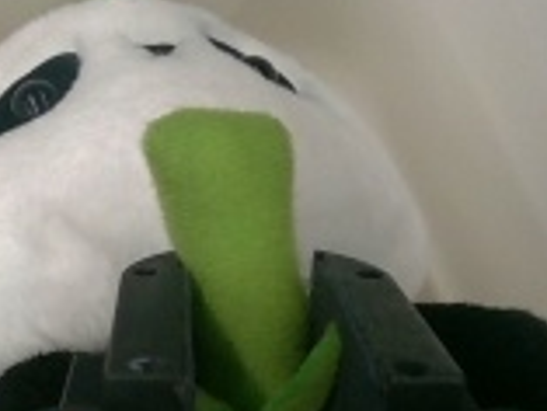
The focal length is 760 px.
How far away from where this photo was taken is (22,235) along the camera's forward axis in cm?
12.3

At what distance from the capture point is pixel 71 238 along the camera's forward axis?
0.397ft

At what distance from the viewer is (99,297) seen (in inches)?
4.69

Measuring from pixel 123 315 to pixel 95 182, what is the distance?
0.04 metres

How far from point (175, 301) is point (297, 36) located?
19.4 centimetres

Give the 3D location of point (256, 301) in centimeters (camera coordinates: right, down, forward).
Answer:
(-0.3, 1.3, 10.1)

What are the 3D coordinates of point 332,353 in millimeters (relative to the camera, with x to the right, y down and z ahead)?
(7, 17, 90)

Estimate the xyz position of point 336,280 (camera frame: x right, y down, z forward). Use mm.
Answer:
(8, 10, 97)

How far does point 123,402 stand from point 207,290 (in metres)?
0.03

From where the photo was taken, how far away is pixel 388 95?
10.30 inches

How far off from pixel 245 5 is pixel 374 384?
203 millimetres

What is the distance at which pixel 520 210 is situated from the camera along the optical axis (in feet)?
0.72

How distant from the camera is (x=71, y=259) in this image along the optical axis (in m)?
0.12

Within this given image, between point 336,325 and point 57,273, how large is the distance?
52 mm

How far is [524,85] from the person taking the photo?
20.7 centimetres

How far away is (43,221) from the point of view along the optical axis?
12.3 cm

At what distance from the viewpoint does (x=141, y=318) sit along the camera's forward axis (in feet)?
0.28
